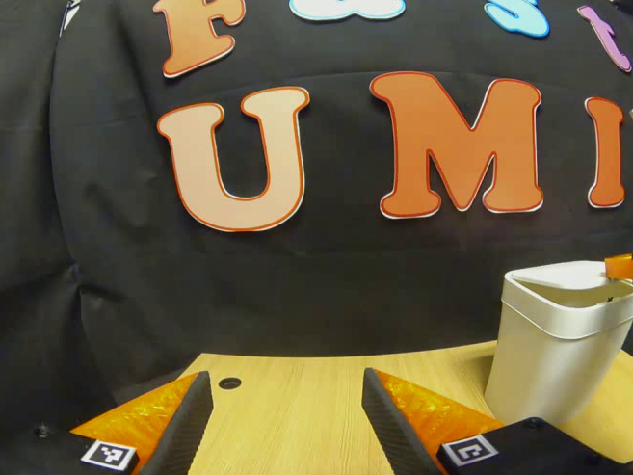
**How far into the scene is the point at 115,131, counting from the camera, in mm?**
Maybe 539 mm.

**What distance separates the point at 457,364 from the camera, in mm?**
Around 579 mm.

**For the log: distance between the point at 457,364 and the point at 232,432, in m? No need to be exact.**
Estimated: 0.49 m.

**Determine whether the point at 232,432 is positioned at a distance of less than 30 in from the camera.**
Yes.

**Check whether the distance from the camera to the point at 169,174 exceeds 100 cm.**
No.

